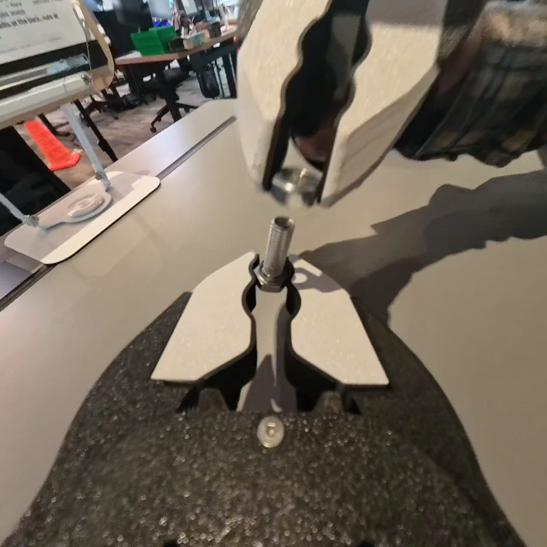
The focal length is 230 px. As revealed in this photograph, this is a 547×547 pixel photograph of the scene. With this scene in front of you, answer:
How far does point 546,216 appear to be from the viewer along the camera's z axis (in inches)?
10.18

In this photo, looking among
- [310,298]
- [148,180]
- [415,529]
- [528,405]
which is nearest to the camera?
[415,529]

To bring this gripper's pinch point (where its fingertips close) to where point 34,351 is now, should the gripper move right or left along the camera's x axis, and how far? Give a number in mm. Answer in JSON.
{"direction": "left", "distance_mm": 247}

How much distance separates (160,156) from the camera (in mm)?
511

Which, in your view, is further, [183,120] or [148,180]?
[183,120]

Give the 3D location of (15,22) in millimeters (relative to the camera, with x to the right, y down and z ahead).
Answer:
(-294, -286, 262)

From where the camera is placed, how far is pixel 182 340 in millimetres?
74

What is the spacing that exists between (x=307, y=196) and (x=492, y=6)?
195 millimetres

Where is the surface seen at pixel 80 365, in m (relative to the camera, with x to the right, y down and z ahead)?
(-0.186, 0.089, 0.222)

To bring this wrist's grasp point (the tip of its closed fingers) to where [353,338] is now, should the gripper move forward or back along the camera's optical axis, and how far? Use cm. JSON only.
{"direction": "back", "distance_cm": 6.7}

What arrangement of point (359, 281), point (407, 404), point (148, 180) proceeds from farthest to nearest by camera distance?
point (148, 180) → point (359, 281) → point (407, 404)

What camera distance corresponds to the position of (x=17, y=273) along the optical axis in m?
0.32

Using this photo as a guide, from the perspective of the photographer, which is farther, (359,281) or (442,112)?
(359,281)

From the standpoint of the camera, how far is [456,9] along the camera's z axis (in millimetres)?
80

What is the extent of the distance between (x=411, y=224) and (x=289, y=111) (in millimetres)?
252

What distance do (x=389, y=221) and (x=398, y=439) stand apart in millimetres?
284

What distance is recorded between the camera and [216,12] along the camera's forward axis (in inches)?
105.24

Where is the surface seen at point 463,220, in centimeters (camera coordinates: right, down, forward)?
(22.5, -6.3, 27.2)

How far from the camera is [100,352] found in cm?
22.8

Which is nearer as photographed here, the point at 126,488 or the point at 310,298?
the point at 126,488

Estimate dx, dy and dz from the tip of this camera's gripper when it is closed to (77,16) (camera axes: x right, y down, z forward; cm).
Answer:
(-25.8, -33.1, 16.0)

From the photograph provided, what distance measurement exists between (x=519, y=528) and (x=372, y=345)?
0.16 m

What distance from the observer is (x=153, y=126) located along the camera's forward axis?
2.78 metres

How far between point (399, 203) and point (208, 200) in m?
0.28

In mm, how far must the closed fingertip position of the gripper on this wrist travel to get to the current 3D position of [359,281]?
133

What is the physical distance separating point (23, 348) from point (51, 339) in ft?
0.09

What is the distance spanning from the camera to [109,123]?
129.67 inches
